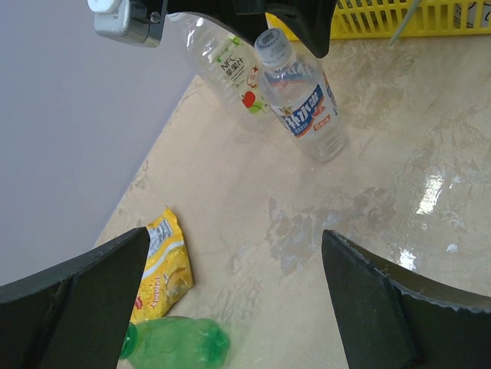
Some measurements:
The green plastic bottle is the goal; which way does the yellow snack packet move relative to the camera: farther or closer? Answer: Closer.
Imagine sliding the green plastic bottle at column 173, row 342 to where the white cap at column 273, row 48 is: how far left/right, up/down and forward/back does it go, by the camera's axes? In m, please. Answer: Right by 0.10 metres, up by 0.29 metres, back by 0.02 metres.
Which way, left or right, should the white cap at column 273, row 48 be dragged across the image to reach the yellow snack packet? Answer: Left.
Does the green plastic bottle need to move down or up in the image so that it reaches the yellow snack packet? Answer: Up.
